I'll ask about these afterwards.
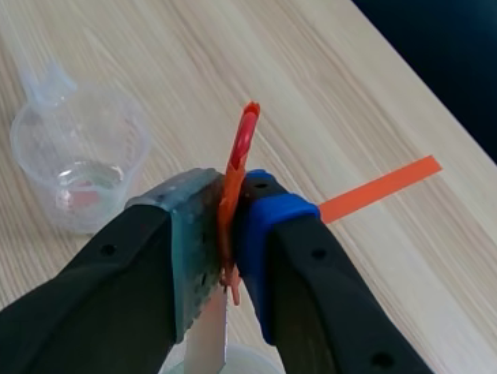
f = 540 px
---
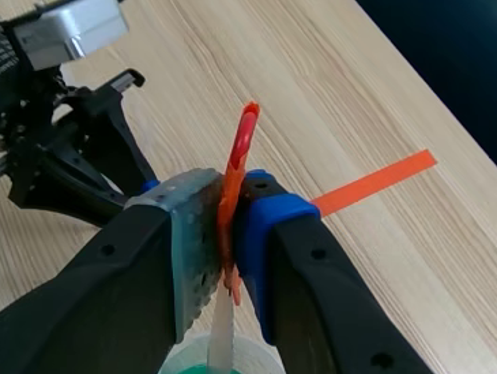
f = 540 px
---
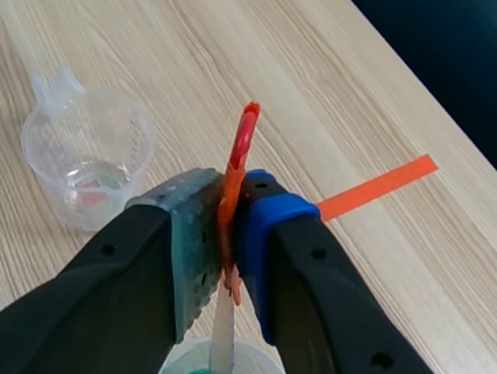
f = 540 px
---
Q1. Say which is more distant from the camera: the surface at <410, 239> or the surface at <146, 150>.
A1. the surface at <410, 239>

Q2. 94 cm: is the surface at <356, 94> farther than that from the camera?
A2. no

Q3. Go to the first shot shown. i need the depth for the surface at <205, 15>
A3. ~58.7 cm

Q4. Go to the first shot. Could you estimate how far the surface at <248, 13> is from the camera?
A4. ~60.2 cm

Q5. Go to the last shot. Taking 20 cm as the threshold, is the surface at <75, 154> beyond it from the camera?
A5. yes

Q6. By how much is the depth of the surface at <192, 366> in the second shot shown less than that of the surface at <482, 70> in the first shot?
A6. 19.0 cm

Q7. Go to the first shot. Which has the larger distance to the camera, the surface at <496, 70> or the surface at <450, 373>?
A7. the surface at <496, 70>

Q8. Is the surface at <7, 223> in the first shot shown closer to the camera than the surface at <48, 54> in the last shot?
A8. yes

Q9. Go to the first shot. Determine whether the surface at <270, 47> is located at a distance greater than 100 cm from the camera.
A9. no

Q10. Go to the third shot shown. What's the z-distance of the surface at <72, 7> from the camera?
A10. ~57.3 cm

